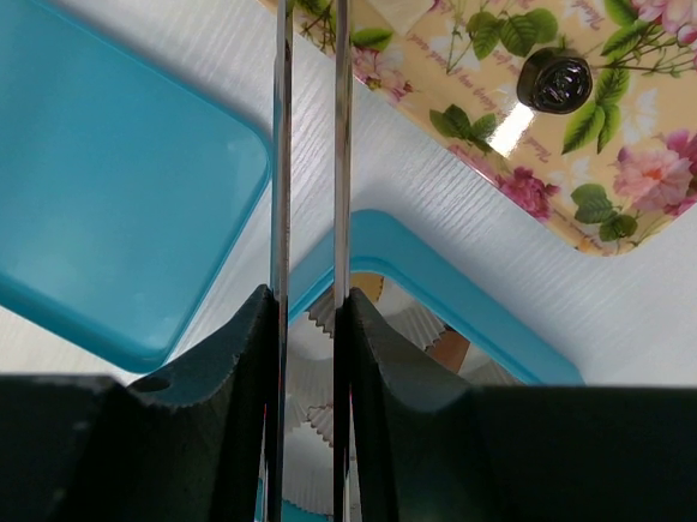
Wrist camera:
If the robot shifts sideways to the camera's left, does it go away from or toward the teal lid?
Answer:
Toward.
If the gripper swept sideways toward the teal lid, which of its sides, right or left, would the gripper reach first, as seen from the camera?
Answer:
Right.
